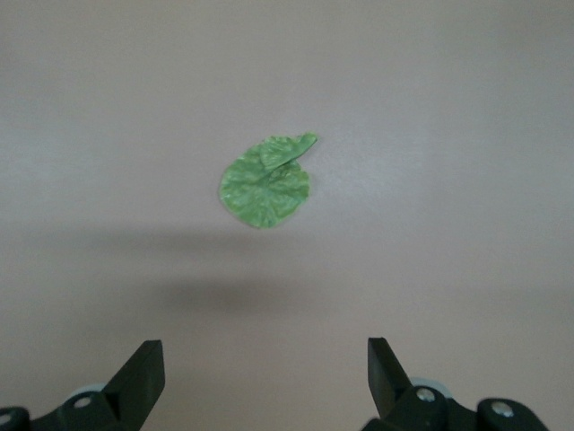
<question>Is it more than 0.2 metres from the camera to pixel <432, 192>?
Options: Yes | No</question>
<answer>Yes</answer>
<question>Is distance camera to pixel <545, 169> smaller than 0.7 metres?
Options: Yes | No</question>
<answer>Yes</answer>
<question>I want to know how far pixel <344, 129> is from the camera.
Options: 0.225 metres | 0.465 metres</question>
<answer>0.465 metres</answer>
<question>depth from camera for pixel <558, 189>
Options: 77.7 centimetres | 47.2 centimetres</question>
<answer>47.2 centimetres</answer>
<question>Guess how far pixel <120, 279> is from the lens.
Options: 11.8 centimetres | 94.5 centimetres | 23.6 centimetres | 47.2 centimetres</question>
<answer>47.2 centimetres</answer>
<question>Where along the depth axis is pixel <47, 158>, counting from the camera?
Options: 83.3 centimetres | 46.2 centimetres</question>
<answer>46.2 centimetres</answer>
